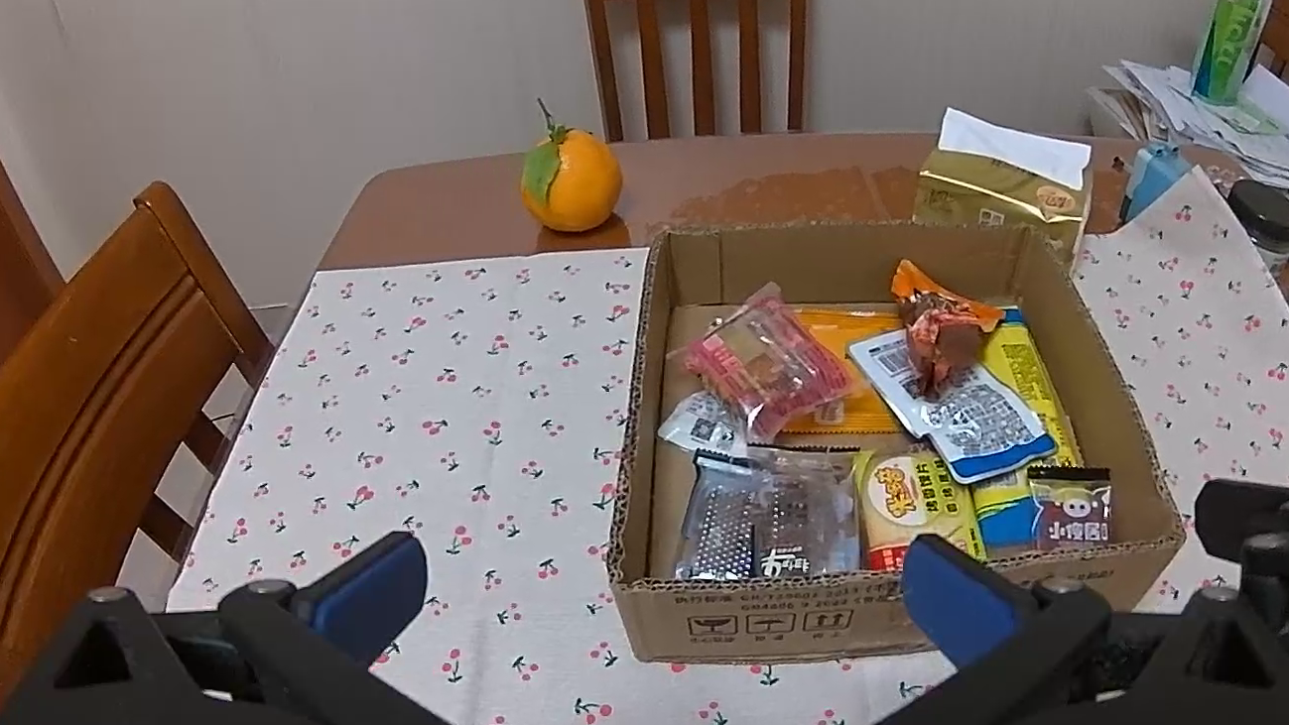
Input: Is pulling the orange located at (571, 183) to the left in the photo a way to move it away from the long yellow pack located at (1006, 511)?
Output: yes
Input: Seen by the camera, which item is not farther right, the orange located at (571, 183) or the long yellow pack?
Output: the orange
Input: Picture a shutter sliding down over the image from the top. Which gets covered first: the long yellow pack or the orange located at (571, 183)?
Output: the orange
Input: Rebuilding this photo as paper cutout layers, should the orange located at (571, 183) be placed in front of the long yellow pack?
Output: no
